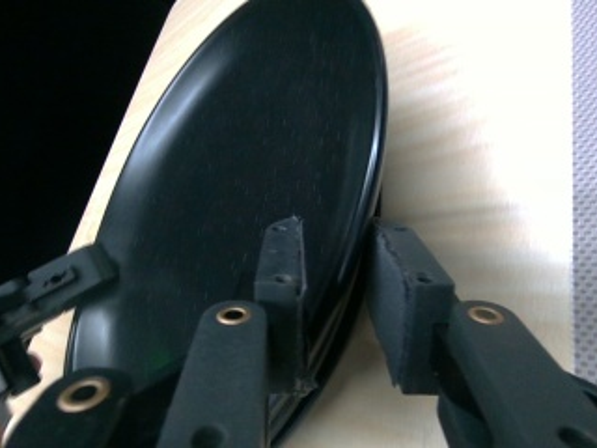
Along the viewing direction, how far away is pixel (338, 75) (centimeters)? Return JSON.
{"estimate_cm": 15.9}
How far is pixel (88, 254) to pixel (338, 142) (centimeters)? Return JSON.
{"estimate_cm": 15.5}
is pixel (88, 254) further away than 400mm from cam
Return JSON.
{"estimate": false}
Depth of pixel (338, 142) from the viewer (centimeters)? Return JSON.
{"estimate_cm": 14.8}
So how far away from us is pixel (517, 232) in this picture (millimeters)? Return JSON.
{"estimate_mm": 128}
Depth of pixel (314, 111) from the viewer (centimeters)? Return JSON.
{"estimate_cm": 17.1}
